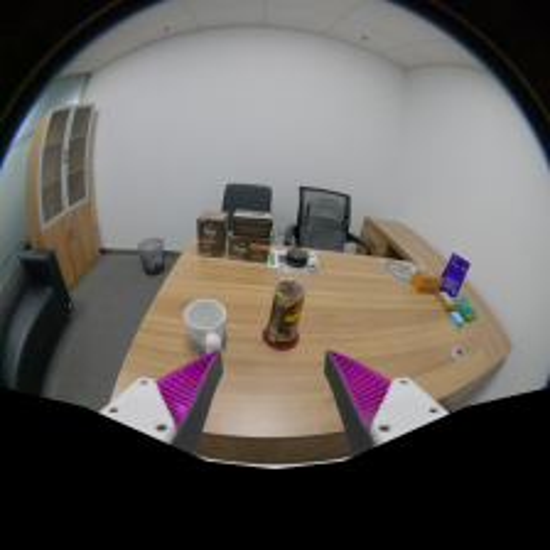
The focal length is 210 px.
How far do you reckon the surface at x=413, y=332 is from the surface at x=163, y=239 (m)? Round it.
Around 2.24 m.
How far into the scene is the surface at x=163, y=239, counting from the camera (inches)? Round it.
I'd say 79 in.
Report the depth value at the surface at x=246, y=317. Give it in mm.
Its depth is about 549 mm.
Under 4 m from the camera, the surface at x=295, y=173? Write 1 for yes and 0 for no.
1
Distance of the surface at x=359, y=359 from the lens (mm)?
Somewhere near 470 mm.
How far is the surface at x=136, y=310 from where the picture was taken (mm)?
It's about 1423 mm away.
